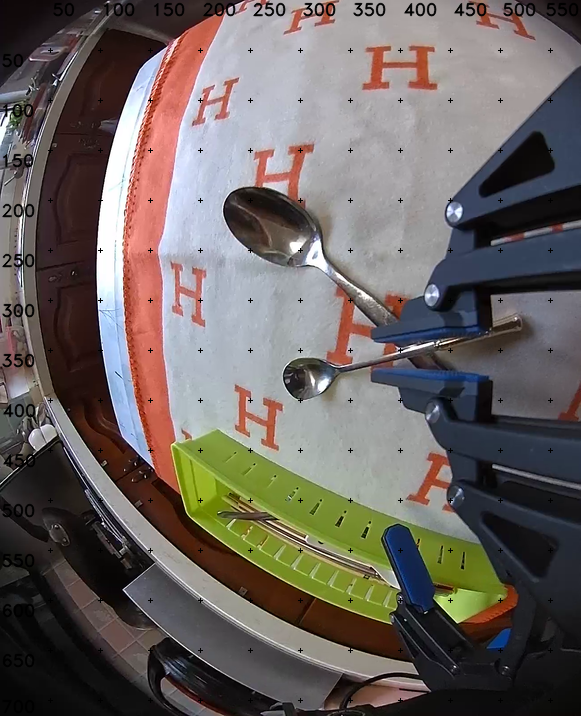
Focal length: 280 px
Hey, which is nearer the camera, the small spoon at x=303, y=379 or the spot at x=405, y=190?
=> spot at x=405, y=190
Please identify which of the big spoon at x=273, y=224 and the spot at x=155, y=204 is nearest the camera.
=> big spoon at x=273, y=224
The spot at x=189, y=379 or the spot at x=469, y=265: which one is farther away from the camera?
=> spot at x=189, y=379
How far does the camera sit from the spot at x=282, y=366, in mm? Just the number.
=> 182
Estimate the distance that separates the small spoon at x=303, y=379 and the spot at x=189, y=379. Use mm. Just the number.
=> 126
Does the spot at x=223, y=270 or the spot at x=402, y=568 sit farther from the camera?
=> spot at x=223, y=270
